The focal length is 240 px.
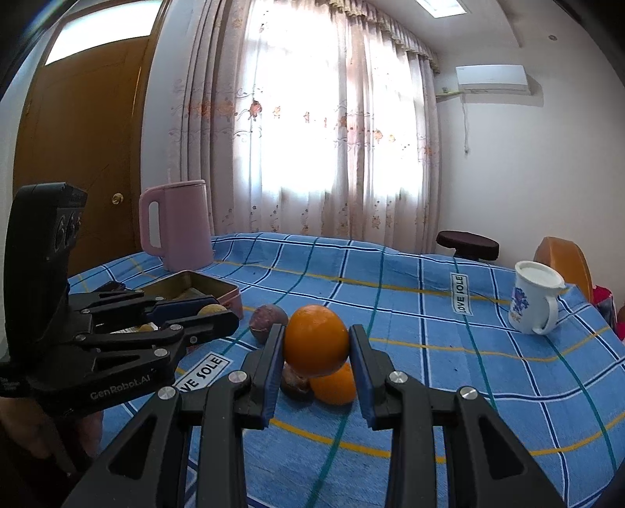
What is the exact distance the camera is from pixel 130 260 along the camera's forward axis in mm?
496

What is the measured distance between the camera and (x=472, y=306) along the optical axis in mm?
358

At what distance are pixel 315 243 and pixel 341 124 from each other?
117.8 cm

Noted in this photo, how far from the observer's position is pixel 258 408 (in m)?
0.068

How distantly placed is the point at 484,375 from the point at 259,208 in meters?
1.211

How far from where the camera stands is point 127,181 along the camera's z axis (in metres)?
0.858

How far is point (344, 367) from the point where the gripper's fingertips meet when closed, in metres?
0.091

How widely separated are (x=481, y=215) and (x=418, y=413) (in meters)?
2.587

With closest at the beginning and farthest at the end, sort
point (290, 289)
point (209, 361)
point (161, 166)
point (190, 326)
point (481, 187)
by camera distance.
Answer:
point (190, 326), point (209, 361), point (290, 289), point (161, 166), point (481, 187)

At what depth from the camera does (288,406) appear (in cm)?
19.4

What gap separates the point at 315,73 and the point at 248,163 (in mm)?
767

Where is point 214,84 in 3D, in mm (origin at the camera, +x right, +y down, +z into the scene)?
(-517, -949, 876)

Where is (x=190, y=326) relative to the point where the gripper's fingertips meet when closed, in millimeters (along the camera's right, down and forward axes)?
(-78, -1, 1)

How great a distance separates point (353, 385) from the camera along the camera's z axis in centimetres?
18.8

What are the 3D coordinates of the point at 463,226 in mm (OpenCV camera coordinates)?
(1549, -443, 2145)

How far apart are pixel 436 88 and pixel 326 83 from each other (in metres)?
1.653

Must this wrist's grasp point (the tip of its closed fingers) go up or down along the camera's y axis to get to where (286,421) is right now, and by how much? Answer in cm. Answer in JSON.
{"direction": "down", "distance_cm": 9.6}

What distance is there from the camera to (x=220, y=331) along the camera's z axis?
0.146 meters

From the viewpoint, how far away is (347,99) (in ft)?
4.155

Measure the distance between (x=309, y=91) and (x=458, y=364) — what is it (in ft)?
5.024

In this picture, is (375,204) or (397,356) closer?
(397,356)

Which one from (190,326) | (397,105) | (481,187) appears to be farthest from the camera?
(481,187)

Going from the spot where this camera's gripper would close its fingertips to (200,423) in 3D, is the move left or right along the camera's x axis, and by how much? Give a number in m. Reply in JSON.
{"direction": "left", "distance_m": 0.041}

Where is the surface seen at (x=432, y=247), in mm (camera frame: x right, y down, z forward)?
(1243, -229, 2331)

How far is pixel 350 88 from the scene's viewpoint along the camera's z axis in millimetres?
1266

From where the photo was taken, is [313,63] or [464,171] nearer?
[313,63]

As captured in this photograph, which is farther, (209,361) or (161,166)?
(161,166)
